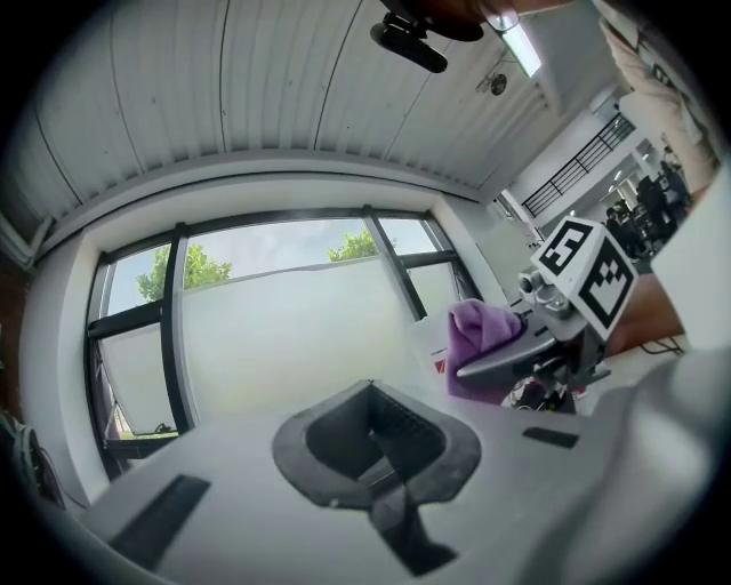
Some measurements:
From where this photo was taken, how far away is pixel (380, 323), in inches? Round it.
about 50 inches
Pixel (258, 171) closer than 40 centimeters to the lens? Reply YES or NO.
NO
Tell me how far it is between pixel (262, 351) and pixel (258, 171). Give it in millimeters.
about 1275 millimeters
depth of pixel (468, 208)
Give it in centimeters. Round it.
about 201 centimeters
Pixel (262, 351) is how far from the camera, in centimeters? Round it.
about 92 centimeters
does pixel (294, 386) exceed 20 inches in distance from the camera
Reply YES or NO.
YES
